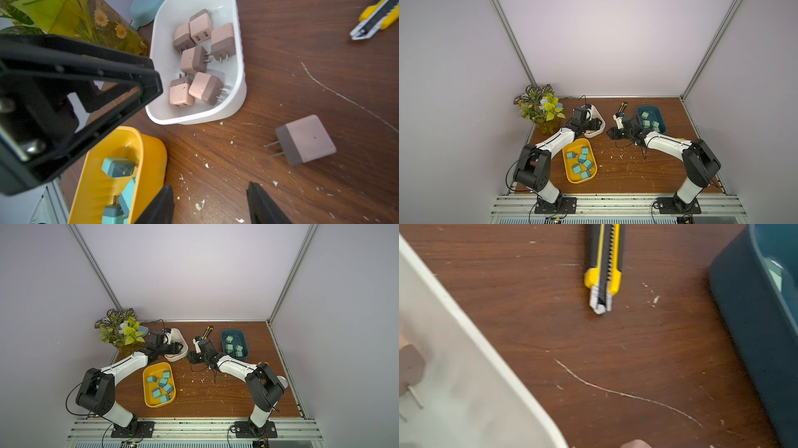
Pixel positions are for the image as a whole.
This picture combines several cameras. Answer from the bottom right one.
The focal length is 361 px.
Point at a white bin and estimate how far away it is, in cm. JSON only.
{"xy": [517, 422], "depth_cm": 19.1}
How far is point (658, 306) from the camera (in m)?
0.337
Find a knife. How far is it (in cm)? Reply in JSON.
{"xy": [607, 233], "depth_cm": 32.2}
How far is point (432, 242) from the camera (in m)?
0.266
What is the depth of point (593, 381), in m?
0.281
